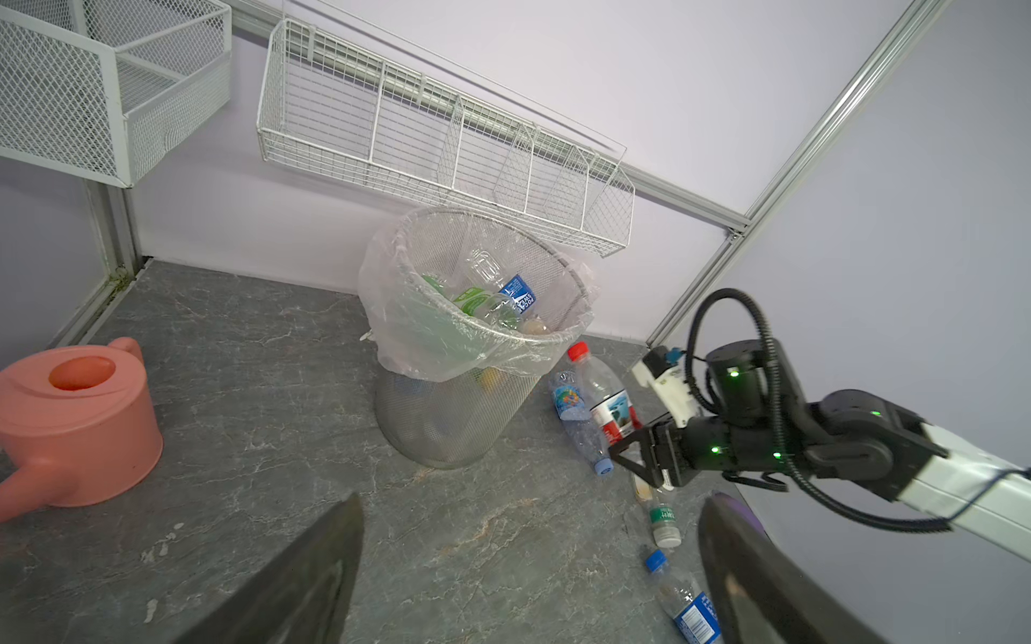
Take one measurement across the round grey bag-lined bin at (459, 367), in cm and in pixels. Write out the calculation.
True size ≈ 33.6 cm
Opposite edges: (376, 412), (521, 230)
Size in pixels = √((521 − 376)² + (412 − 230)²) = 233 px
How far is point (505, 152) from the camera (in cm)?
65.3
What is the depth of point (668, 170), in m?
0.759
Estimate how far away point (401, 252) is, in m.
0.390
